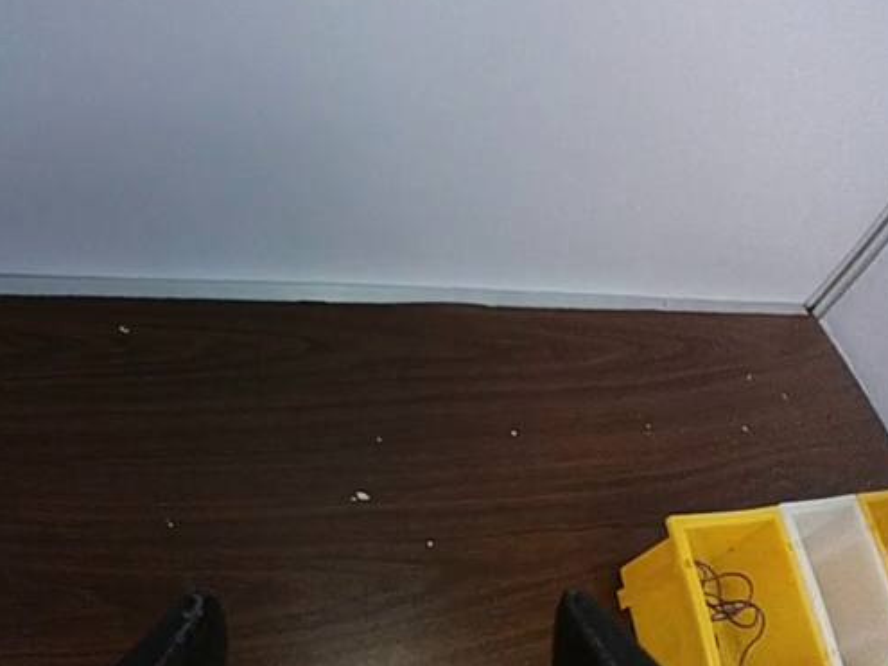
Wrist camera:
In the gripper frame, what is the left/right and up/down move toward the yellow bin at 693,647, in cm?
=> 18.9 centimetres right / 22.7 centimetres down
Along the approach direction, how far is the yellow bin at 693,647 past the fingertips, in cm?
=> about 12.7 centimetres
